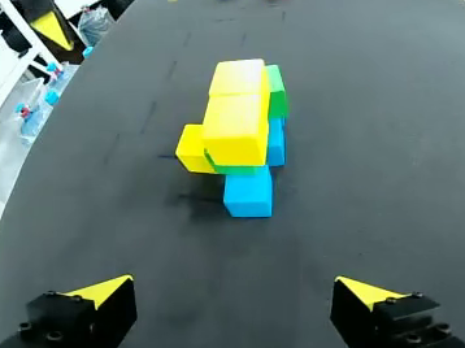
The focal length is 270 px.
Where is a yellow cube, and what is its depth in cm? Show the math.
Location: (188, 149)
Endpoints: (184, 127), (198, 171)
Apparent size = √((198 − 184)² + (171 − 127)²) = 46 px
Physical size ≈ 4.0 cm
Depth = focal length × physical size / apparent size = 270 × 4.0 / 46 = 23.5 cm
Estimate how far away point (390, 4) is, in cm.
29.9
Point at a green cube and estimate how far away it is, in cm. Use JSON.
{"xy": [278, 103], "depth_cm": 19.4}
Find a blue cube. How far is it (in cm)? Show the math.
Location: (247, 198)
Endpoints: (225, 192), (272, 192)
Apparent size = 272 − 225 = 47 px
Physical size ≈ 3.2 cm
Depth = focal length × physical size / apparent size = 270 × 3.2 / 47 = 18.4 cm
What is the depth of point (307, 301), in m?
0.172
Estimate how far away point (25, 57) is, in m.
1.072
